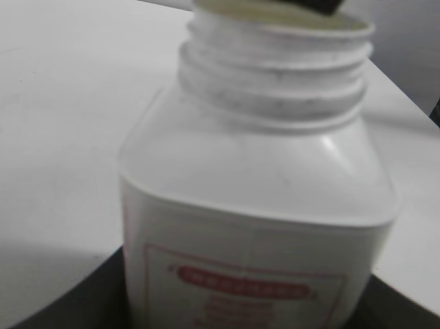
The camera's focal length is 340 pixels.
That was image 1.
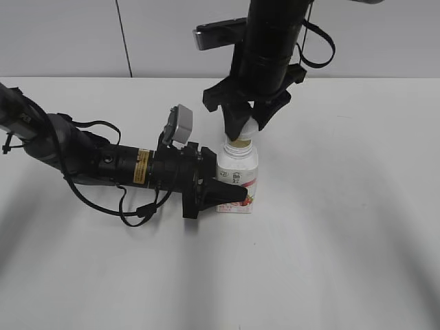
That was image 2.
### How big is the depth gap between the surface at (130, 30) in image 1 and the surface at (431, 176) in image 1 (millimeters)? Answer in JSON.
{"estimate_mm": 175}

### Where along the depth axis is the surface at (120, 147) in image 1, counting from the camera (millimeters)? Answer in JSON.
{"estimate_mm": 221}

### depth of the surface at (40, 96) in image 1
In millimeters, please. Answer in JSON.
{"estimate_mm": 261}

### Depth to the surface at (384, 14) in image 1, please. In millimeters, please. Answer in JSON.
{"estimate_mm": 605}

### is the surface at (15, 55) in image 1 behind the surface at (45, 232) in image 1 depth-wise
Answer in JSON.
{"estimate": true}

